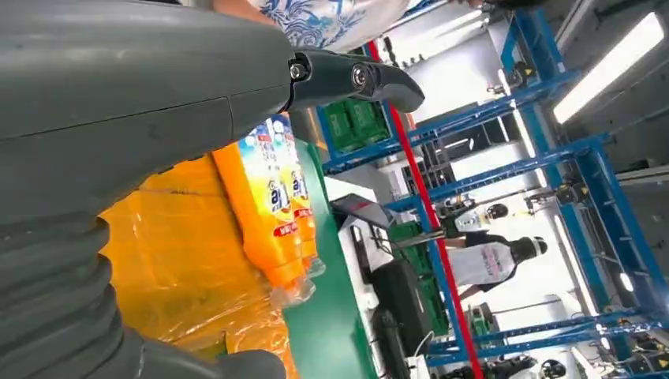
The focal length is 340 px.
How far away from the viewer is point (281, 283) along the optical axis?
43.5 cm

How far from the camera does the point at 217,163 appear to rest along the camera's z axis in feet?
1.396

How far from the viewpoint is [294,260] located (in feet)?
1.447

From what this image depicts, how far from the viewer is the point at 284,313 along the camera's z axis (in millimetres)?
503

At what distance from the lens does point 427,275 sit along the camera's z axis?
224.9 centimetres
